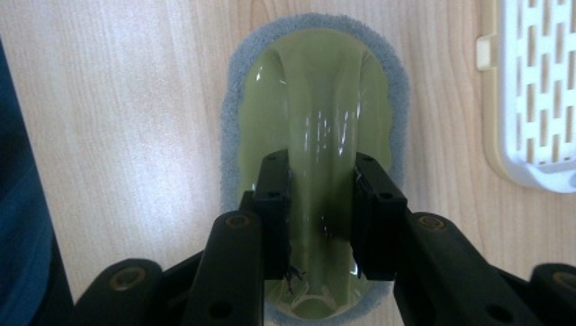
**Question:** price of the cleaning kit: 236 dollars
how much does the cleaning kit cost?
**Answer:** the cleaning kit costs 236 dollars.

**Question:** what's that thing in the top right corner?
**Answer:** it's part of a white and cream plastic item with rows of slots in it, maybe a basket or tray.

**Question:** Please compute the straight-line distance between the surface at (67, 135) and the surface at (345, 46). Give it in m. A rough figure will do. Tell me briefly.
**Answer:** Approximately 0.15 m.

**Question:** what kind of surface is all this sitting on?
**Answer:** it's a light surface with a wood grain look.

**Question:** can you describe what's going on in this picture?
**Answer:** a black gripper is reaching over a green oval scrubber with a raised handle and a fuzzy grey base, with its fingers on either side of the handle. part of a white and cream plastic piece with slots shows at the upper right, and there's something dark blue along the left edge.

